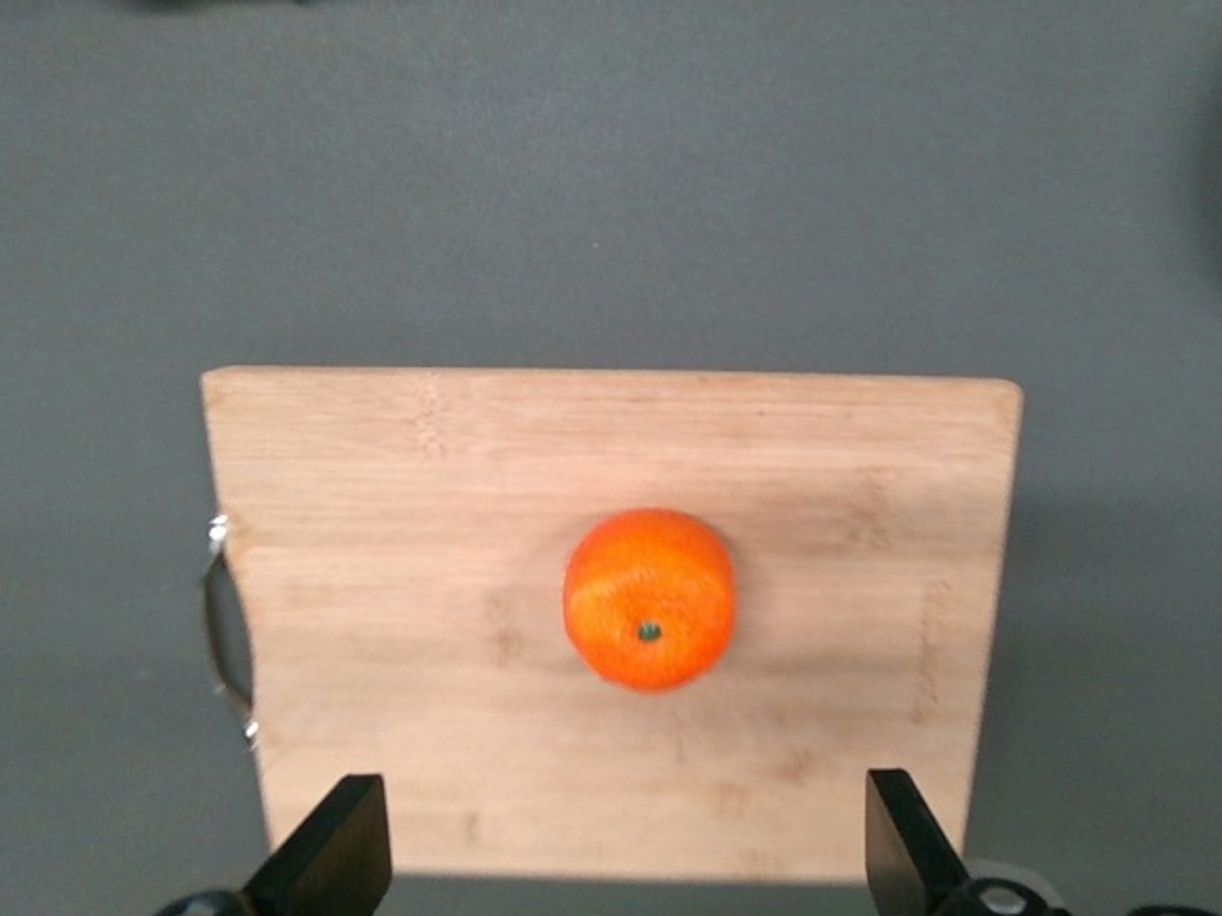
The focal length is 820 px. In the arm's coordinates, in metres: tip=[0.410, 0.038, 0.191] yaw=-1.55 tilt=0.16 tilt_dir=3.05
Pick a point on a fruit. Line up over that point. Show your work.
Fruit: pixel (648, 581)
Where the gripper would land: (659, 597)
Offset right in the picture ≈ -0.004 m
Offset up in the picture ≈ 0.006 m
Picture right, in the arm's axes = (cos(yaw), sin(yaw)) = (cos(-1.55), sin(-1.55)) = (0.021, -1.000)
Picture up, in the arm's axes = (-sin(yaw), cos(yaw)) = (1.000, 0.021)
Move = offset right × picture right + offset up × picture up = -0.004 × (0.021, -1.000) + 0.006 × (1.000, 0.021) = (0.006, 0.004) m
Goal = tip + move = (0.410, 0.038) + (0.006, 0.004) = (0.416, 0.042) m
Distance to move = √(0.006² + 0.004²) = 0.007 m
Already lined up (within 0.02 m)? 0.007 < 0.02, so yes
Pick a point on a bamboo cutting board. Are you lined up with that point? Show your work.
Bamboo cutting board: pixel (410, 507)
Where the gripper would land: (659, 597)
Offset right in the picture ≈ -0.107 m
Offset up in the picture ≈ 0.022 m
Picture right, in the arm's axes = (cos(yaw), sin(yaw)) = (cos(-1.55), sin(-1.55)) = (0.021, -1.000)
Picture up, in the arm's axes = (-sin(yaw), cos(yaw)) = (1.000, 0.021)
Move = offset right × picture right + offset up × picture up = -0.107 × (0.021, -1.000) + 0.022 × (1.000, 0.021) = (0.020, 0.107) m
Goal = tip + move = (0.410, 0.038) + (0.020, 0.107) = (0.430, 0.145) m
Distance to move = √(0.020² + 0.107²) = 0.109 m
Lined up (within 0.02 m)? 0.109 ≥ 0.02, so no
